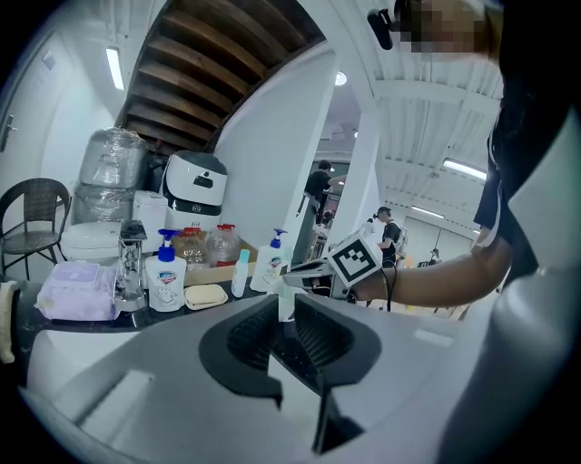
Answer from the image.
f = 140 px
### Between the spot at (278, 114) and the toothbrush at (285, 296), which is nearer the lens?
toothbrush at (285, 296)

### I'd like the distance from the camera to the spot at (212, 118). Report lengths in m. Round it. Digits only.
1.32

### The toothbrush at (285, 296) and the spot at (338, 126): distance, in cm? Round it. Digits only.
574

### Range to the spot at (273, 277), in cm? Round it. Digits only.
41

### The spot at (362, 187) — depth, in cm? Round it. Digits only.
137

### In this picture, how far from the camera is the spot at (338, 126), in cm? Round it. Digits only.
411

